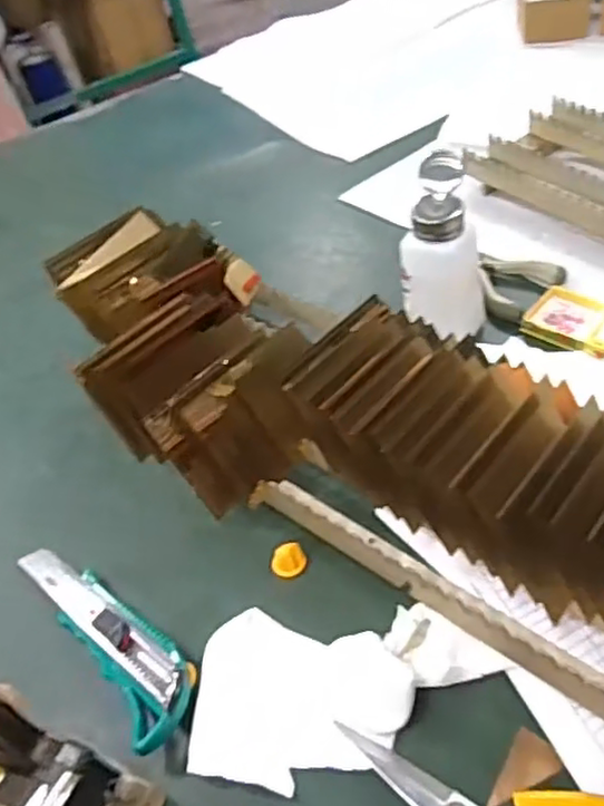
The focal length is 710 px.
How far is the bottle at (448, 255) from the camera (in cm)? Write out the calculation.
Edges: (432, 152), (456, 339)
Actual size ≈ 14.9 cm
Size in pixels = √((456 - 432)² + (339 - 152)²) = 189 px
Depth = focal length × actual size / size in pixels = 710 × 14.9 / 189 = 56.0 cm
